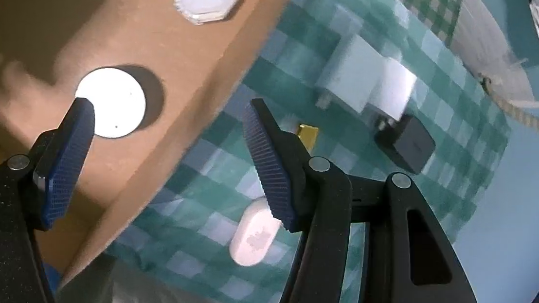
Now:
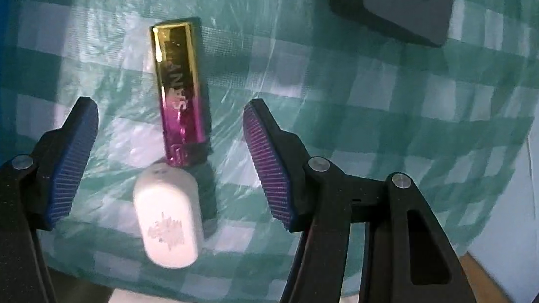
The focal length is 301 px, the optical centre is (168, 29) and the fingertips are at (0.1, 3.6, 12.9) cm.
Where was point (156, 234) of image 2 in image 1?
[251, 240]
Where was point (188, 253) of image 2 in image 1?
[260, 255]
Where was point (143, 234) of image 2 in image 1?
[241, 240]
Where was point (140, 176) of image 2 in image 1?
[254, 203]
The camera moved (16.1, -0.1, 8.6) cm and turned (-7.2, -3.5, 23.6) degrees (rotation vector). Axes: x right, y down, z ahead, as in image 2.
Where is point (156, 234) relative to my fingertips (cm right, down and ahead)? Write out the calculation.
Match in image 1: (251, 240)
Lens distortion: too large to triangulate
Depth by eye ≈ 14.1 cm
Right of the camera ≈ -0.7 cm
Down from the camera ≈ 11.7 cm
From the fingertips = (right, down, depth) - fingertips = (-0.7, 11.7, 14.1) - (0.1, 3.6, 12.9) = (-0.8, 8.1, 1.2) cm
If I closed now, would that point be between the fingertips? no
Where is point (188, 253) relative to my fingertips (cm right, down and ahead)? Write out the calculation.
Match in image 1: (260, 255)
Lens distortion: too large to triangulate
Depth by eye ≈ 14.0 cm
Right of the camera ≈ 1.2 cm
Down from the camera ≈ 13.2 cm
From the fingertips = (right, down, depth) - fingertips = (1.2, 13.2, 14.0) - (0.1, 3.6, 12.9) = (1.1, 9.6, 1.1) cm
If I closed now, would that point be between the fingertips? no
